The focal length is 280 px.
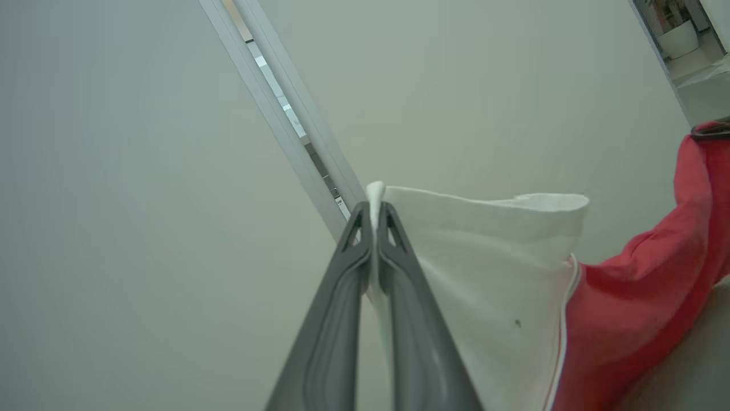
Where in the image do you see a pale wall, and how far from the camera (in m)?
(114,172), 0.369 m

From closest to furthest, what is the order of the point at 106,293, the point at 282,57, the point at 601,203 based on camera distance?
the point at 106,293
the point at 282,57
the point at 601,203

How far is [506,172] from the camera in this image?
514 mm

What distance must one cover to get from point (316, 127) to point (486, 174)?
0.31 meters

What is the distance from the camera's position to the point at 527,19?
1.904 ft

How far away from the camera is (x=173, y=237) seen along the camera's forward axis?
1.236 ft

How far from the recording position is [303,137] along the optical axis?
0.44 m

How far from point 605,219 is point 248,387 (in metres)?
0.71

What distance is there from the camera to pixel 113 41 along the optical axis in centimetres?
38.4

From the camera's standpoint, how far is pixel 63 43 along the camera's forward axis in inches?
14.40

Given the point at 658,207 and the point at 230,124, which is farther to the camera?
the point at 658,207

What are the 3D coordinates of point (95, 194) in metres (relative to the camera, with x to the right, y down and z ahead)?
(-0.362, -0.003, 0.359)

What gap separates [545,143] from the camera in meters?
0.54

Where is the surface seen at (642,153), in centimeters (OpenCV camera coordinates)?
(63.2, -10.0, 60.5)

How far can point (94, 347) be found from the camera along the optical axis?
13.26 inches

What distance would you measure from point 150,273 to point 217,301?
0.311ft

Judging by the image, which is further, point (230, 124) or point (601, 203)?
point (601, 203)

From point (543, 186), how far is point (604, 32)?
17.52 inches
